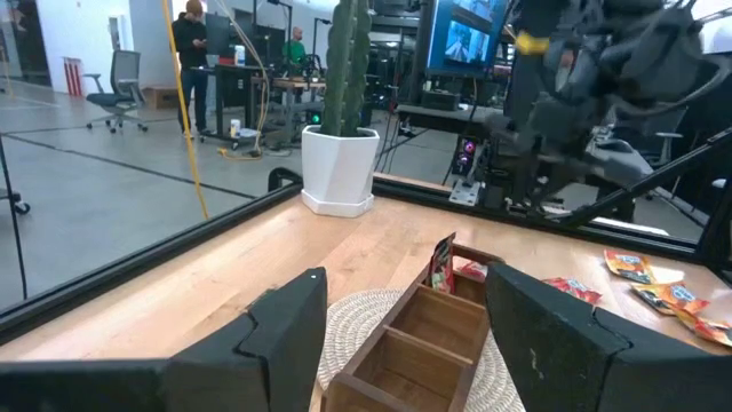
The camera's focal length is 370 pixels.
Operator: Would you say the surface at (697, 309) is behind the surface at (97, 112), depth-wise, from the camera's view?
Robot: No
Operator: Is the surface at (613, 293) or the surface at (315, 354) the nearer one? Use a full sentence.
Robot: Between the surface at (613, 293) and the surface at (315, 354), the one more in the foreground is the surface at (315, 354).
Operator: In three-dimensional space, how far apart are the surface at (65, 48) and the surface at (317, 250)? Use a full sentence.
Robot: Between the surface at (65, 48) and the surface at (317, 250), the distance is 6381 mm.
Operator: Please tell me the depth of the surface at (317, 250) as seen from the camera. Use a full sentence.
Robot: The camera sees the surface at (317, 250) at a depth of 516 mm.
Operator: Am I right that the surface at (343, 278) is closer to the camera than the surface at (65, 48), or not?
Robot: Yes
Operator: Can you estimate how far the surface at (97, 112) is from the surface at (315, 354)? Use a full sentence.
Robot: A straight line from the surface at (315, 354) to the surface at (97, 112) would be 6248 mm long.
